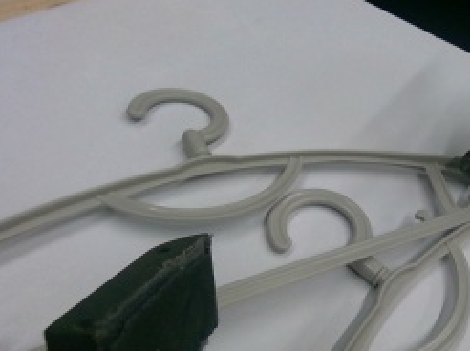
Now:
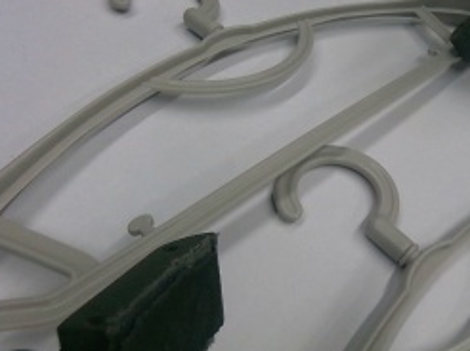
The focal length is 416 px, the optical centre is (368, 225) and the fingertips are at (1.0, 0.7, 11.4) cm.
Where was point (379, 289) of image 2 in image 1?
[356, 305]
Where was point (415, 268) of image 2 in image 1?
[386, 286]
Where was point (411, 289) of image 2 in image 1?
[382, 303]
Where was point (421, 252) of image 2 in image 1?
[390, 273]
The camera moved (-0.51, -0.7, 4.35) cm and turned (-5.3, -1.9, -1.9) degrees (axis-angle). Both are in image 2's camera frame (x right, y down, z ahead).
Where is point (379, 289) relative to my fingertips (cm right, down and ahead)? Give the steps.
In image 1: (356, 305)
Lens distortion: small
Corrected for the turn = (356, 305) rotated by (5.3, 1.9, 1.9) degrees = (368, 265)
Parallax in y = 265 - 289 = -24 px
Pixels from centre = 265 - 225 = 40 px
Depth = (focal length × move down - pixels from centre × move ahead) / parallax = (416 × (-0.7) - 40 × 4.35) / (-24) = (-291.2 - 174) / (-24) = -465.2 / (-24) = 19.4 cm
Right of the camera = (x - centre x) × depth / focal length = (379 - 368) × 19.4 / 416 = 0.5 cm
Down from the camera = (y - centre y) × depth / focal length = (289 - 225) × 19.4 / 416 = 3.0 cm
Offset = (right, down, depth) - fingertips = (0.5, 3.0, 19.4) - (1.0, 0.7, 11.4) = (-0.5, 2.3, 8.0) cm
Is that point where the fingertips would close? no
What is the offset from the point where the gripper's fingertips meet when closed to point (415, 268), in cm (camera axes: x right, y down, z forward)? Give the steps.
In image 1: (386, 286)
Lens distortion: small
Corrected for the turn = (386, 286) rotated by (5.3, 1.9, 1.9) degrees = (398, 248)
Parallax in y = 248 - 268 = -20 px
Pixels from centre = 248 - 225 = 23 px
Depth = (focal length × move down - pixels from centre × move ahead) / parallax = (416 × (-0.7) - 23 × 4.35) / (-20) = (-291.2 - 100.05) / (-20) = -391.25 / (-20) = 19.6 cm
Right of the camera = (x - centre x) × depth / focal length = (415 - 368) × 19.6 / 416 = 2.2 cm
Down from the camera = (y - centre y) × depth / focal length = (268 - 225) × 19.6 / 416 = 2.0 cm
Offset = (right, down, depth) - fingertips = (2.2, 2.0, 19.6) - (1.0, 0.7, 11.4) = (1.2, 1.3, 8.2) cm
Is that point where the fingertips would close? no
